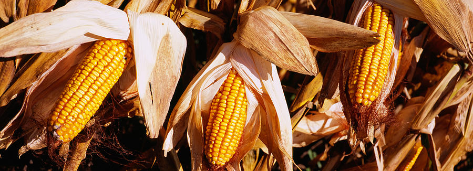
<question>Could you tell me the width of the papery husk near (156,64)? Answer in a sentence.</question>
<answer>The width across the papery husk near (156,64) works out to 5.9 cm.</answer>
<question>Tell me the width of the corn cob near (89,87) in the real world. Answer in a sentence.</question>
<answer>The physical width of the corn cob near (89,87) comes out to 5.0 cm.</answer>
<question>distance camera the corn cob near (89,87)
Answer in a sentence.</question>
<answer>The corn cob near (89,87) is at a depth of 55.0 cm.</answer>
